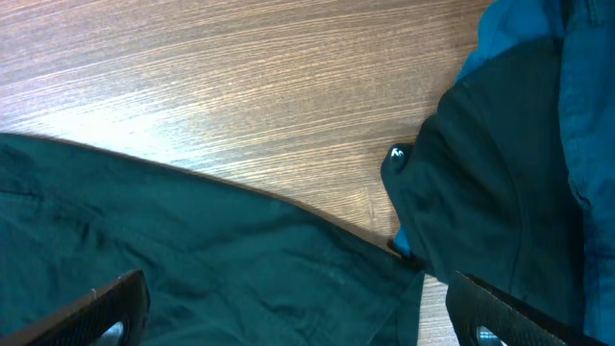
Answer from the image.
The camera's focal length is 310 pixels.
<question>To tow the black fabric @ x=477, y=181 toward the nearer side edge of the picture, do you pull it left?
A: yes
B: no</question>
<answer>B</answer>
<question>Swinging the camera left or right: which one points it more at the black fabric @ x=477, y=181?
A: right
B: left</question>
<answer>A</answer>
